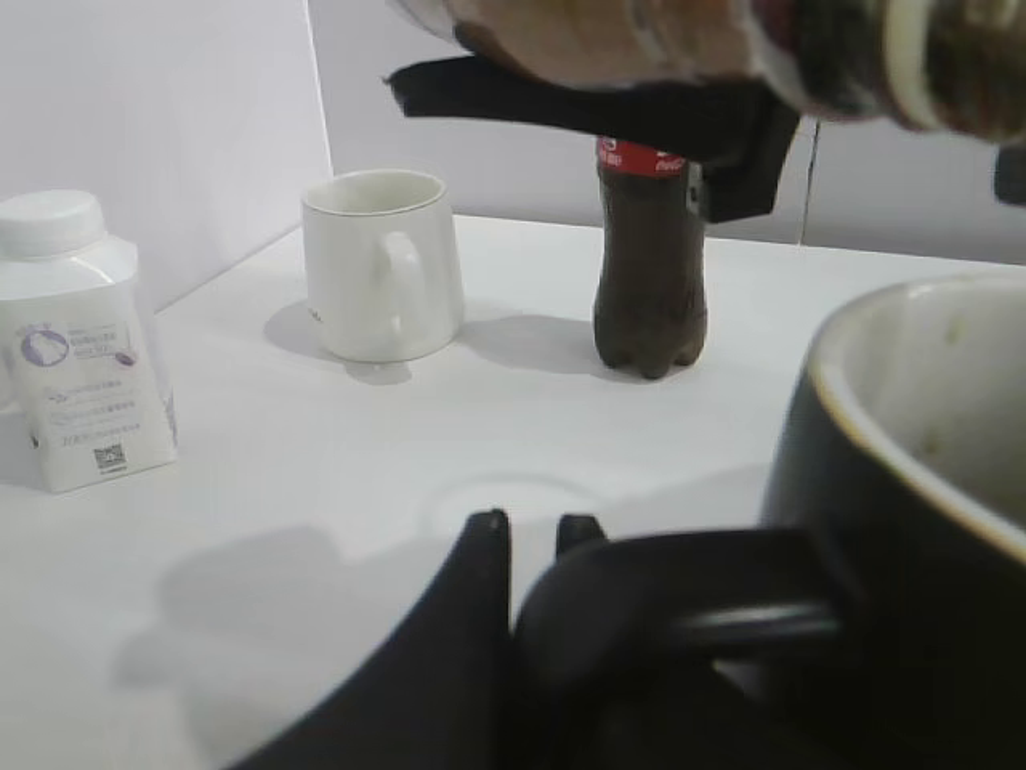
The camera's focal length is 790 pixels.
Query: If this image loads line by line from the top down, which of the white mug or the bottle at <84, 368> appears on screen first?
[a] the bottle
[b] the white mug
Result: [b] the white mug
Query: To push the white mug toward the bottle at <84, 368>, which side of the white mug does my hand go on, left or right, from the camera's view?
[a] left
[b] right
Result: [b] right
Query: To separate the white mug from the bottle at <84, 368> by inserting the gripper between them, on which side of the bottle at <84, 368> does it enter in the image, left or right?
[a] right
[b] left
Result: [a] right
